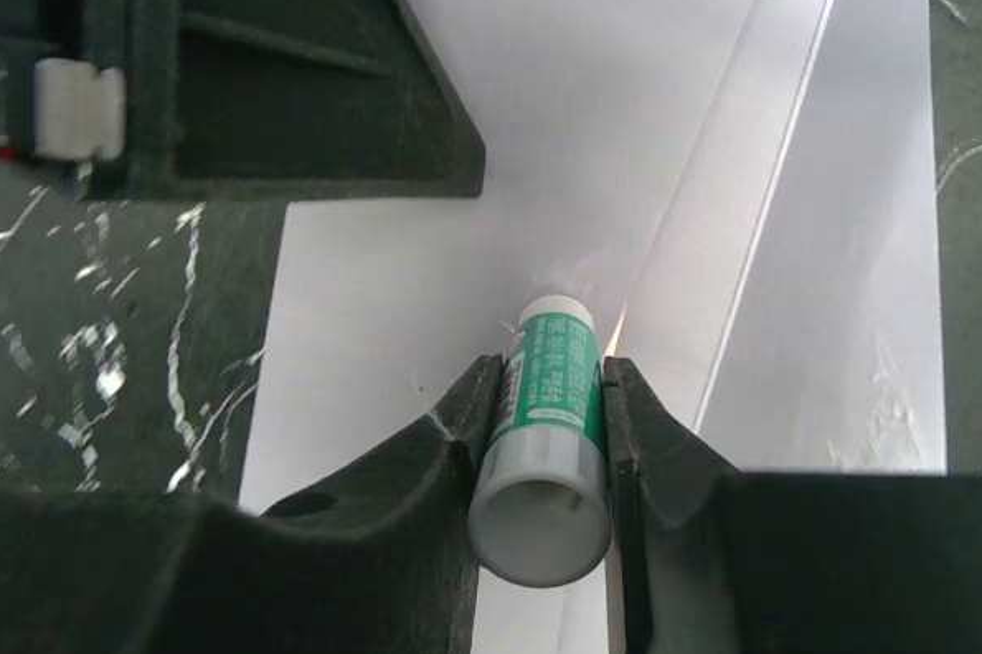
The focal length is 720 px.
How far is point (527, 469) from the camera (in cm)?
9.8
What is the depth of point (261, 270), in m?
0.174
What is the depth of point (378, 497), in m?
0.074
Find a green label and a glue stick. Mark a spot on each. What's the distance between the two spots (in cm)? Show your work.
Green label: pixel (552, 364), depth ≈ 12.7 cm
Glue stick: pixel (538, 512), depth ≈ 10.2 cm
Difference in the image plane ≈ 1.9 cm
Depth difference = 12.7 - 10.2 = 2.5 cm
Distance = √(difference in the image plane² + depth difference²) = √(1.9² + 2.5²) = 3.1 cm
